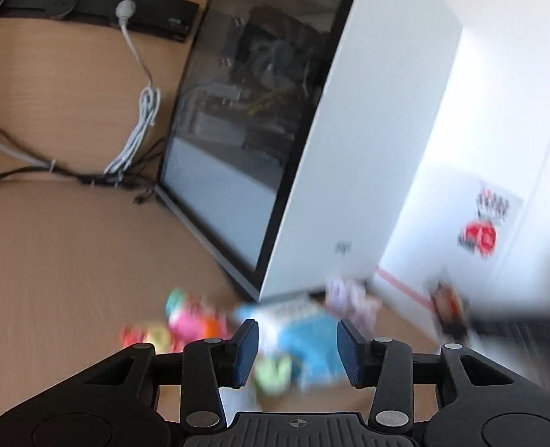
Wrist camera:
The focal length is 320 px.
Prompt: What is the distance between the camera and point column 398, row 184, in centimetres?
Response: The camera is 37.2 cm from point column 398, row 184.

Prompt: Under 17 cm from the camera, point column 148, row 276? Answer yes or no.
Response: no

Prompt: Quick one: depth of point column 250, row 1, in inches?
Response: 14.0 in from the camera.

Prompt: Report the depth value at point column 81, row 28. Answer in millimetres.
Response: It's 399 mm away.

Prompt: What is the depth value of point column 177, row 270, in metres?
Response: Around 0.352 m.

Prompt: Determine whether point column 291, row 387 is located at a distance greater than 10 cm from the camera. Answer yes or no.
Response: yes

